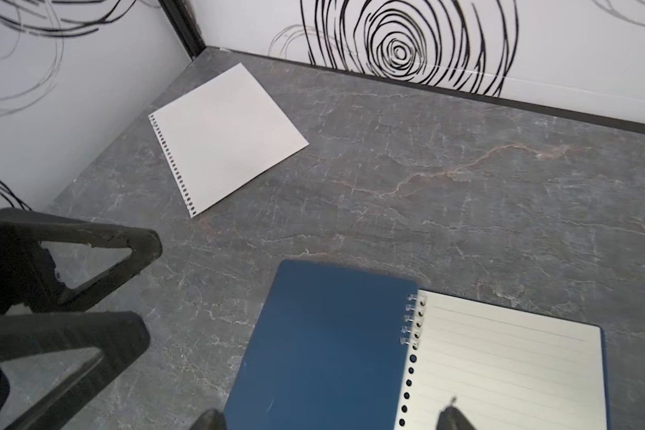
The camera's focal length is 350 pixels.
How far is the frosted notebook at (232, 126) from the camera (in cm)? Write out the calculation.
Physical size: about 17.6 cm
Edges: (170, 166), (274, 101)
Apparent size = sqrt((274 - 170)^2 + (166 - 101)^2) = 123 px
Depth = focal length * physical size / apparent size = 350 * 17.6 / 123 = 50.1 cm
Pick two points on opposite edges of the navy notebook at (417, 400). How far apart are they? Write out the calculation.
Physical size: about 30.4 cm
Edges: (228, 400), (606, 400)
Apparent size = 606 - 228 = 378 px
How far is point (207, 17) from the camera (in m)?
0.673
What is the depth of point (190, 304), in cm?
38.5
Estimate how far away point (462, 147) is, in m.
0.414
